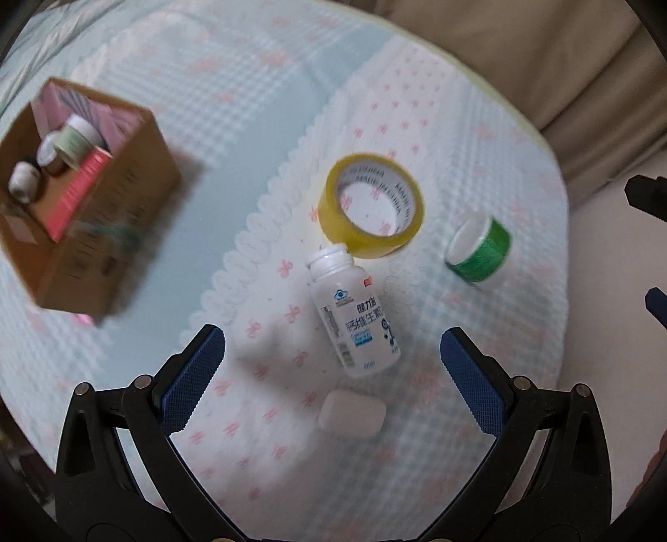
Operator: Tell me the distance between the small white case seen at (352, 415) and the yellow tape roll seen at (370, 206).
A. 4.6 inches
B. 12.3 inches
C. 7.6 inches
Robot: C.
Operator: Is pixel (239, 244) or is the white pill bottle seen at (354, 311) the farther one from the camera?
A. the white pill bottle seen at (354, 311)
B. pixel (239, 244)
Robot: B.
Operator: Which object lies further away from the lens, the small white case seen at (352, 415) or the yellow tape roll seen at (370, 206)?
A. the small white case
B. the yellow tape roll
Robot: B.
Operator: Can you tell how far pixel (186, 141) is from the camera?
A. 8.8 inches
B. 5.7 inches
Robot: A.
